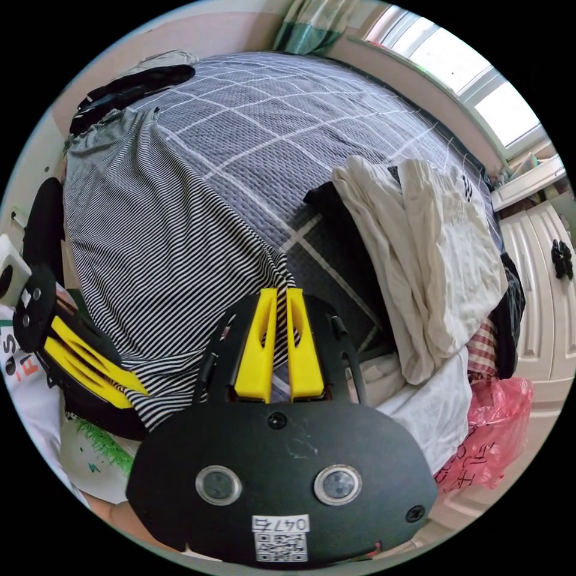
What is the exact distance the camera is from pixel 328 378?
0.207 feet

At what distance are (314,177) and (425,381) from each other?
32.6 cm

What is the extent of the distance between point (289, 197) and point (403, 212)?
15.3 cm

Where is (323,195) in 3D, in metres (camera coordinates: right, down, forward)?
(0.044, -0.124, 0.194)

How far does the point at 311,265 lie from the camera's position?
0.705ft

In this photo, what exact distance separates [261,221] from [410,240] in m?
0.180

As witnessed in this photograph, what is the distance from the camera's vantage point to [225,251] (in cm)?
18.3

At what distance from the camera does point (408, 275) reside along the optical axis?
0.487 feet

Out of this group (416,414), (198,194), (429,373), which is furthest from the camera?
(198,194)

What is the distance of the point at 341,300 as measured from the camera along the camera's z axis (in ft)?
0.712

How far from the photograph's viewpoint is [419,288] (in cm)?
14.4

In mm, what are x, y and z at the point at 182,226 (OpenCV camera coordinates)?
(-134, -84, 180)

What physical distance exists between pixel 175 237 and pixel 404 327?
0.939ft

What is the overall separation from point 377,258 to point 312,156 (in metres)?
0.232

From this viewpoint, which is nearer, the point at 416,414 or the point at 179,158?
the point at 416,414

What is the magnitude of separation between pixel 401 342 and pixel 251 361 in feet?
0.541

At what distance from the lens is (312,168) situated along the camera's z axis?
241 mm

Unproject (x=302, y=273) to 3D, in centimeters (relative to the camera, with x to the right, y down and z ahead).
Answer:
(1.7, -2.4, 21.1)

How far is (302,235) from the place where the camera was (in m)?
0.218

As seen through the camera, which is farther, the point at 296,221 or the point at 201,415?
the point at 296,221

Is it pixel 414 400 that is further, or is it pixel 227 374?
pixel 414 400

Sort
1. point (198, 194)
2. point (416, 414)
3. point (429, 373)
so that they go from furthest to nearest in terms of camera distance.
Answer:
point (198, 194)
point (429, 373)
point (416, 414)

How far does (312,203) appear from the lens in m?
0.213
